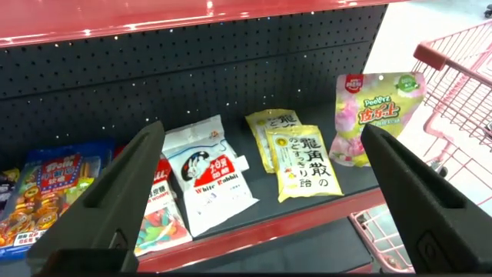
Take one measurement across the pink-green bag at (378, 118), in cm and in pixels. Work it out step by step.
Real size ≈ 15.5 cm
Endpoints: (334, 114), (408, 121)
Size in pixels = sqrt((408 - 334)^2 + (121 - 114)^2) = 74 px
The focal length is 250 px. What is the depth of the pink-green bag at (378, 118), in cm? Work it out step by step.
Distance = focal length * real size / size in pixels = 250 * 15.5 / 74 = 52.4 cm
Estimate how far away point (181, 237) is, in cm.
44.5
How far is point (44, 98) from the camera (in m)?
0.481
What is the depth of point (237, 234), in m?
0.465
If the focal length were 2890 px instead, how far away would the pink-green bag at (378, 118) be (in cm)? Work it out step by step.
Distance = focal length * real size / size in pixels = 2890 * 15.5 / 74 = 605.3 cm
